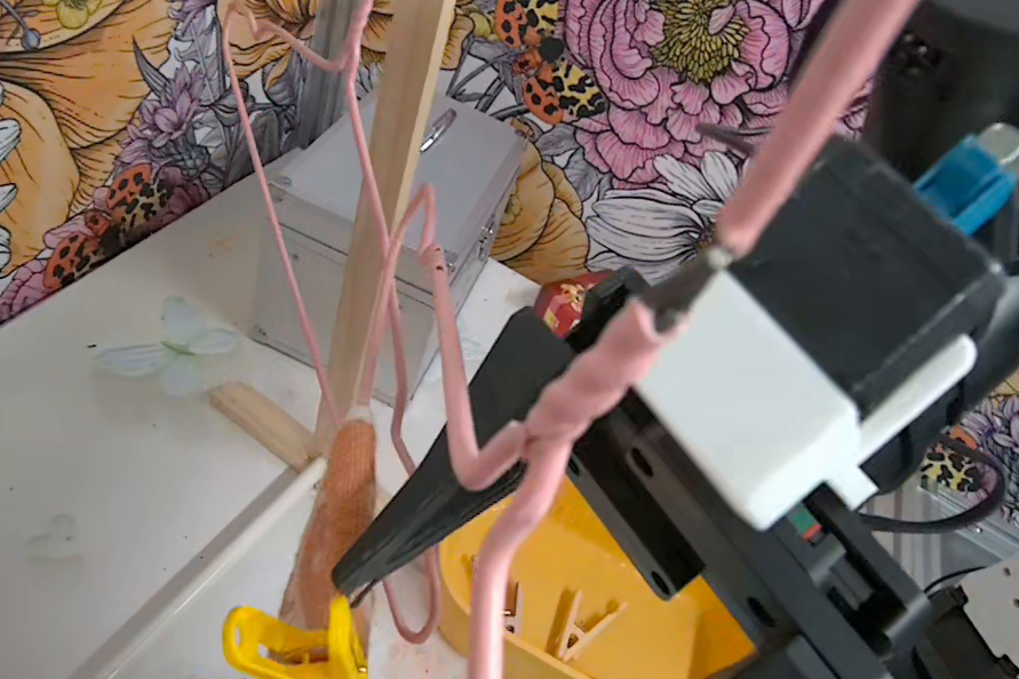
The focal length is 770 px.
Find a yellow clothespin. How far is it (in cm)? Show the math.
Position in the image: (297, 658)
Opposite edges: (232, 665), (362, 649)
Apparent span = sqrt((362 - 232)^2 + (665 - 649)^2) = 131 px
Physical span ≈ 3.1 cm
Distance from the camera = focal length * physical span / apparent span = 770 * 3.1 / 131 = 18.2 cm
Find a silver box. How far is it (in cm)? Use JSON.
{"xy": [472, 149], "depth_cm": 72.7}
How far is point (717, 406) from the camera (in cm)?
10.4
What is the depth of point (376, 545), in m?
0.19
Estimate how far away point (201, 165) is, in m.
0.80
